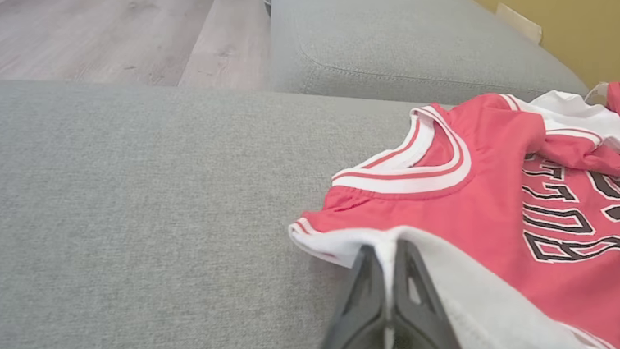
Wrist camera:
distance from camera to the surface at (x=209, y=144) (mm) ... 304
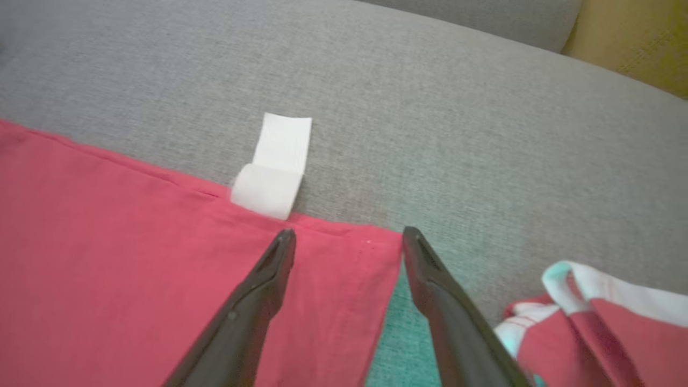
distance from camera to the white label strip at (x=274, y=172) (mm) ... 127
